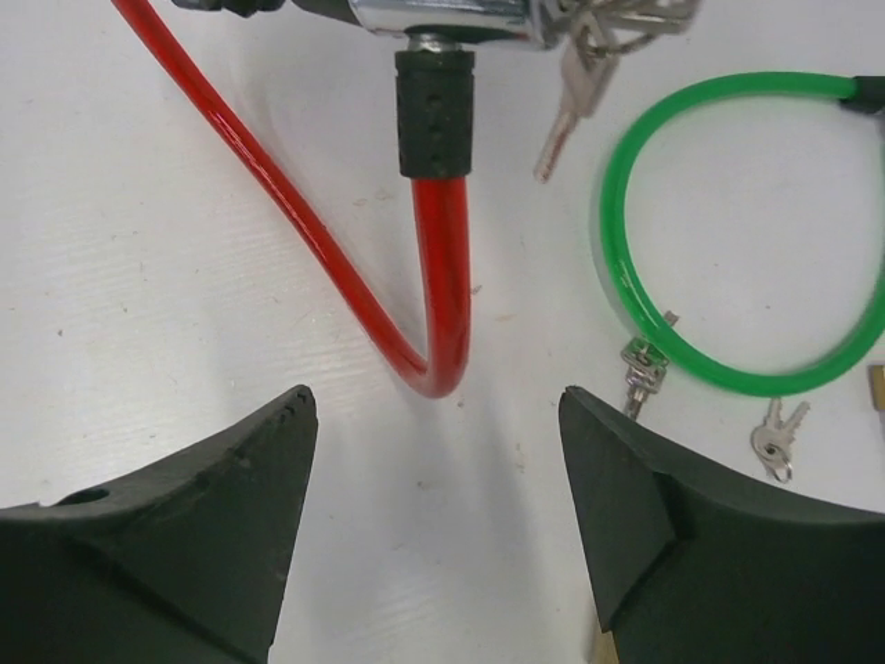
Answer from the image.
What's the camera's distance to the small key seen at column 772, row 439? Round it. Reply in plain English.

11 inches from the camera.

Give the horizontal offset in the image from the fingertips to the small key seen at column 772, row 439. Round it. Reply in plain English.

Best guess: 7 inches to the right.

